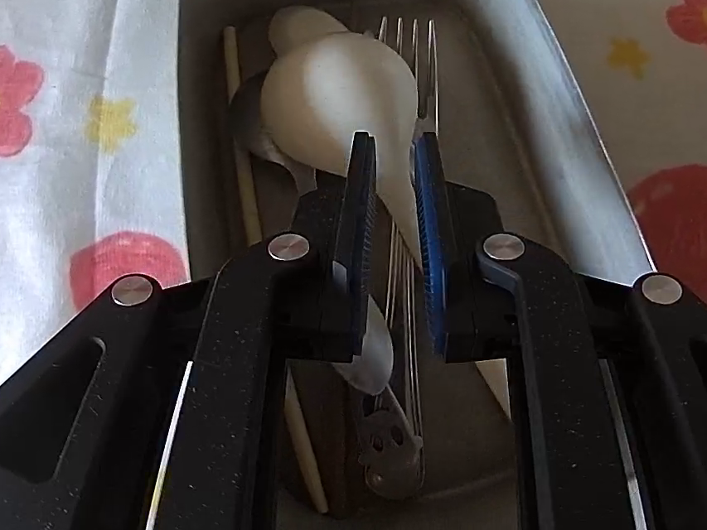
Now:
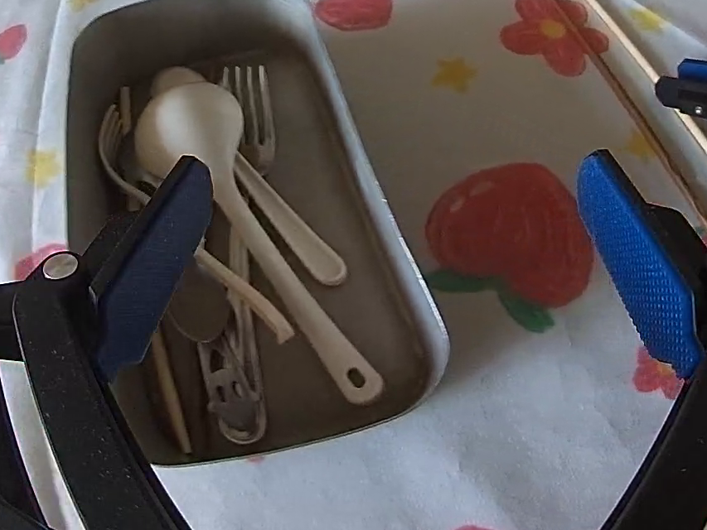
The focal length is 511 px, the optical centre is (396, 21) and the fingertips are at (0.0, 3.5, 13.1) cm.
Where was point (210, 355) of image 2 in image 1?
[363, 395]
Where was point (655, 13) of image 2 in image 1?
out of view
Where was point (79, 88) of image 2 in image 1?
[187, 21]
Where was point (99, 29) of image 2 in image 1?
out of view
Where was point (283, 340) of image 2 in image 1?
[448, 378]
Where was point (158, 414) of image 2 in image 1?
[289, 465]
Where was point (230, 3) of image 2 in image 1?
out of view
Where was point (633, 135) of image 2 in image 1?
out of view
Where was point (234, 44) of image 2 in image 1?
out of view
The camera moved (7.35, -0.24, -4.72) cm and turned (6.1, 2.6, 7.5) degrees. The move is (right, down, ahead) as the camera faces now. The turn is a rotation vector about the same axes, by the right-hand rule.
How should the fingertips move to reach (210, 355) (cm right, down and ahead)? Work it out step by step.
In image 1: (363, 395)
Lens distortion: too large to triangulate
Estimated depth ≈ 16.4 cm
Right of the camera ≈ -7.5 cm
Down from the camera ≈ 13.5 cm
From the fingertips = (right, down, depth) − fingertips = (-7.5, 13.5, 16.4) − (0.0, 3.5, 13.1) = (-7.5, 10.0, 3.3) cm
Between the fingers? no
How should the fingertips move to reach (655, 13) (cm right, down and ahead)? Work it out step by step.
In image 1: out of view, so can't triangulate
Estimated depth ≈ 32.3 cm
Right of the camera ≈ 18.1 cm
Down from the camera ≈ -0.6 cm
From the fingertips = (right, down, depth) − fingertips = (18.1, -0.6, 32.3) − (0.0, 3.5, 13.1) = (18.1, -4.1, 19.2) cm
Between the fingers? no
